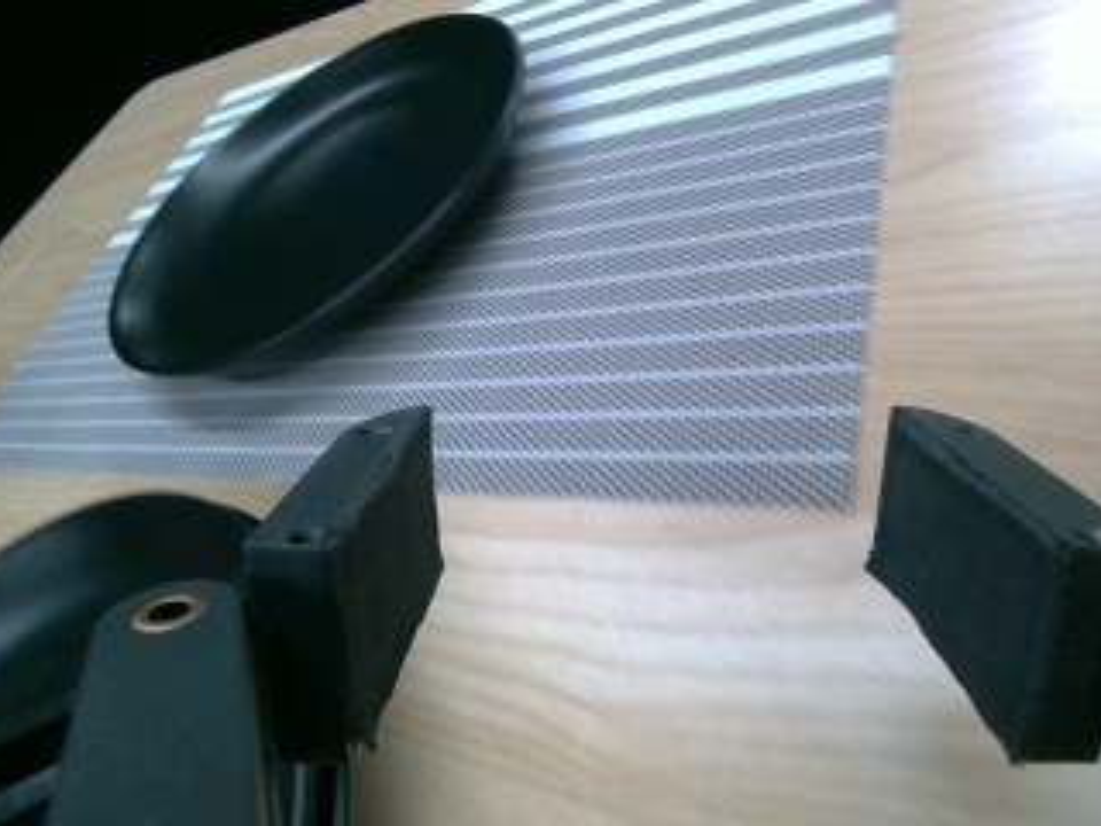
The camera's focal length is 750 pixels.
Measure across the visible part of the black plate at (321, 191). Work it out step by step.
Real size ≈ 20.7 cm
Edges: (118, 356), (517, 50)
Size in the image = sqrt((517 - 118)^2 + (356 - 50)^2) = 503 px
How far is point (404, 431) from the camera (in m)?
0.092
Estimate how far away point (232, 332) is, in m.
0.311
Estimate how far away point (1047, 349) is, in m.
0.165
